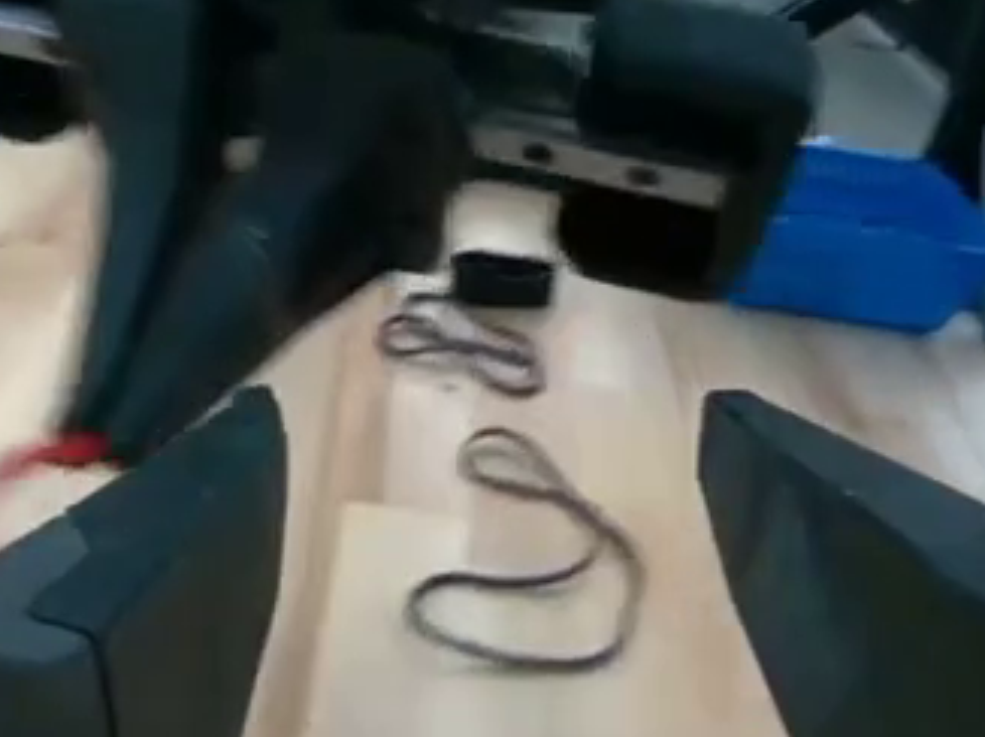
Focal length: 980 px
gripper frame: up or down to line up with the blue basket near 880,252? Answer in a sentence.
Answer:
To aim directly at the blue basket near 880,252, the end effector must shift, in its own frame, down.
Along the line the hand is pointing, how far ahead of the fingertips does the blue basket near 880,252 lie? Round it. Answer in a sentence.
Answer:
Ignoring sideways offset, the blue basket near 880,252 is ahead of the fingertips along the tool axis by 35 cm.
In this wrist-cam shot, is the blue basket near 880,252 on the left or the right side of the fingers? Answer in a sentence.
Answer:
In the photo, the blue basket near 880,252 is found to the right of the gripper.
